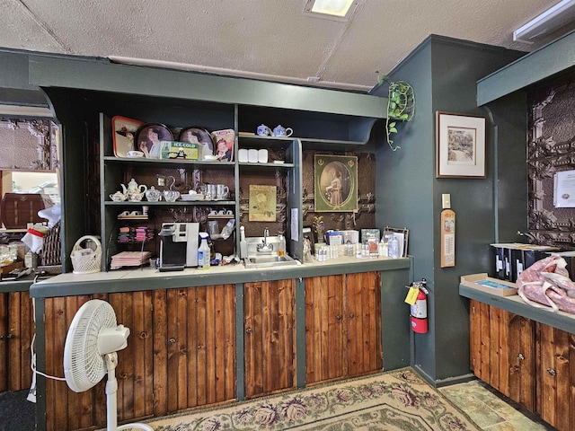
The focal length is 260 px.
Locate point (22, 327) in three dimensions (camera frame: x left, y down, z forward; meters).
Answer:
(2.30, 0.97, 2.26)

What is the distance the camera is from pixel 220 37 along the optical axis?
2.08m

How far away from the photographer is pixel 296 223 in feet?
8.13

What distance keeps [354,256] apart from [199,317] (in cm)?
156

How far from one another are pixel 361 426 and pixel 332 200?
2.02 m

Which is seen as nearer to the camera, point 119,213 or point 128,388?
point 128,388

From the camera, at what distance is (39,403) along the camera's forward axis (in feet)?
5.89

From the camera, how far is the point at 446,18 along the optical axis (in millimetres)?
1946

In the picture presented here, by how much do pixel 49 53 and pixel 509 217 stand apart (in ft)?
14.3

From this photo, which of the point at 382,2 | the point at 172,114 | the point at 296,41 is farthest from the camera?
the point at 172,114

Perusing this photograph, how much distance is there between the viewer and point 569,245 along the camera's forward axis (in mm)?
2100

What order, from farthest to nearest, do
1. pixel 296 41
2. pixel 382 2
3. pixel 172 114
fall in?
1. pixel 172 114
2. pixel 296 41
3. pixel 382 2

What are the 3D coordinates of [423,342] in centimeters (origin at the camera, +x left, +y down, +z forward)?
(-123, 115, 235)

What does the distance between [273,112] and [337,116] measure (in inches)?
26.6

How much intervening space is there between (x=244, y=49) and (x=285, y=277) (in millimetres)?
1983

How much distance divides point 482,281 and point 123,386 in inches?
117

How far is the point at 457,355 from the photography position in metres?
2.28

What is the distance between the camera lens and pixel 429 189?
88.0 inches

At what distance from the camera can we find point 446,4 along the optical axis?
1806 mm

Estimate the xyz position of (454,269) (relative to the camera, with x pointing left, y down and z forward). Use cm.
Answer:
(-145, 47, 228)

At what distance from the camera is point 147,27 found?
1955mm

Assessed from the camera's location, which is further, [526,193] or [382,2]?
[526,193]

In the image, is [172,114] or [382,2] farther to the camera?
[172,114]
